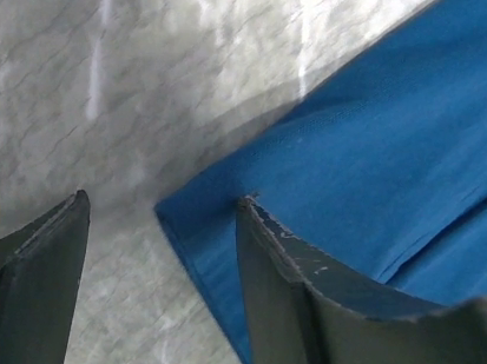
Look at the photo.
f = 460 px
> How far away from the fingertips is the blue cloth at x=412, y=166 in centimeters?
~11.7 centimeters
